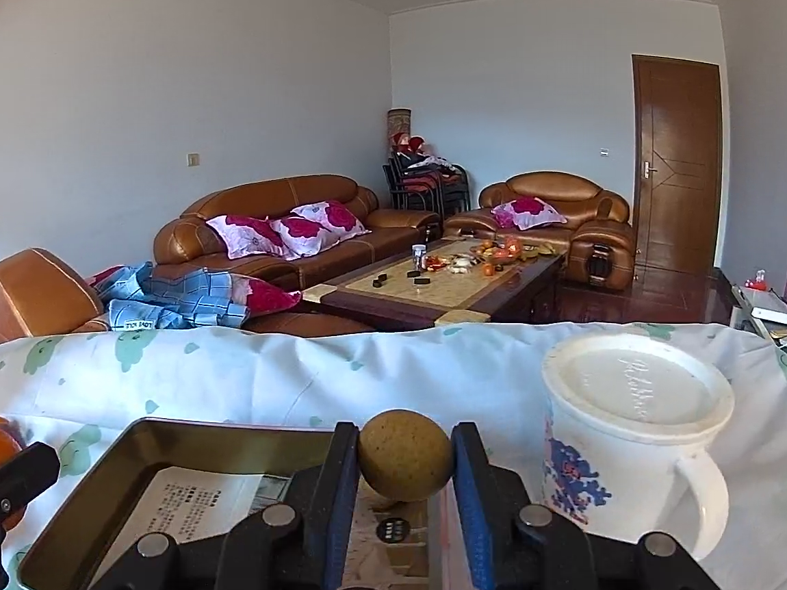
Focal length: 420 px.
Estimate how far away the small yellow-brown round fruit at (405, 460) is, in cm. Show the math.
Real size ~ 2.5 cm
Edge pixels: (405, 410), (405, 501)
Size in pixels = 501 - 410 = 91 px
Distance = focal length * real size / size in pixels = 420 * 2.5 / 91 = 11.5 cm
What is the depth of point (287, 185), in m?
3.017
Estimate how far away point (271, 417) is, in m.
0.279
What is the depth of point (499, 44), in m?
3.510
